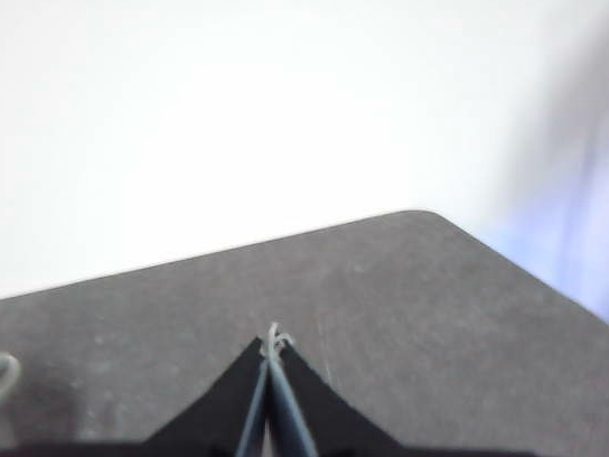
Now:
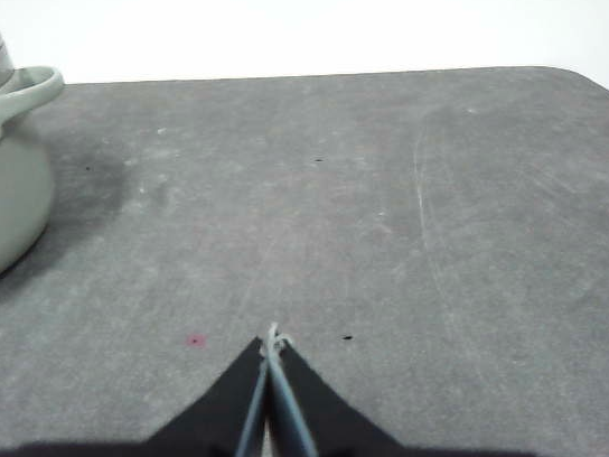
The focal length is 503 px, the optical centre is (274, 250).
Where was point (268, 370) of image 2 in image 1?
on the gripper
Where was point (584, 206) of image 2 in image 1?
[451, 358]
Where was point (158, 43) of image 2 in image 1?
[84, 250]
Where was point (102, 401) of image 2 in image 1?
out of view
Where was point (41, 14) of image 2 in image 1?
out of view
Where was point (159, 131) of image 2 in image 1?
[97, 341]
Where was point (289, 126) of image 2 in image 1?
[211, 312]
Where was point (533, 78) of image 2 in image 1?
[402, 224]
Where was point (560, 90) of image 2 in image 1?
[423, 233]
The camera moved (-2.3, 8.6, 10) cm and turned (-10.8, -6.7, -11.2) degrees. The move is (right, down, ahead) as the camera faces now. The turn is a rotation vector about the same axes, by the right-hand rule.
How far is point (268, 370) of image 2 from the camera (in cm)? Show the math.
Match in image 1: it moves with the camera, so can't triangulate
Estimated depth ≈ 11.1 cm
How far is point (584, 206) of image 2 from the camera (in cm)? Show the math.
Match in image 1: (451, 358)
Lens distortion: small
With the camera's turn undone = (451, 358) rotated by (10.8, 6.7, 11.2) degrees = (498, 303)
Disparity in y = 303 − 206 = 97 px
Pixels from centre = 303 − 250 = 53 px
Depth = (focal length × move down − pixels from centre × move ahead) ÷ disparity = (503 × 8.6 − 53 × 10) ÷ 97 = (4325.8 − 530) ÷ 97 = 3795.8 ÷ 97 = 39.1 cm
